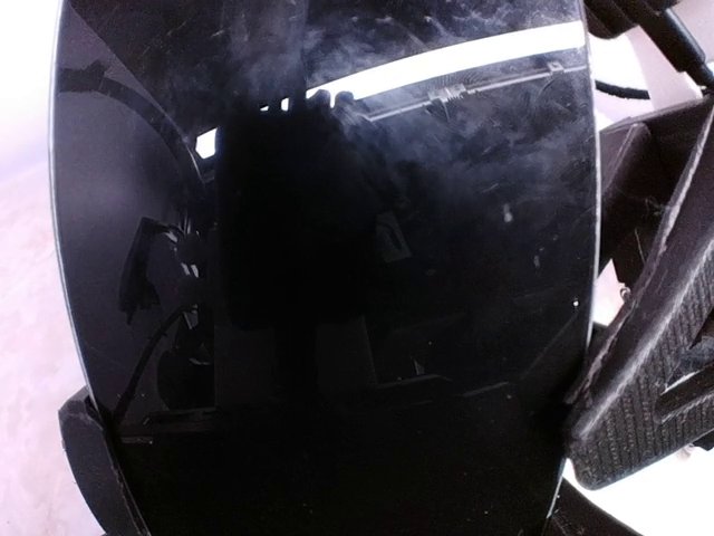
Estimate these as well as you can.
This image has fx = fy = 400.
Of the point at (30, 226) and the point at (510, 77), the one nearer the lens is the point at (510, 77).
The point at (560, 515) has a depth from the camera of 6 cm.
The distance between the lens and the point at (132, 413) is 6 cm.
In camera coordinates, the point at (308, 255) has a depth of 5 cm.
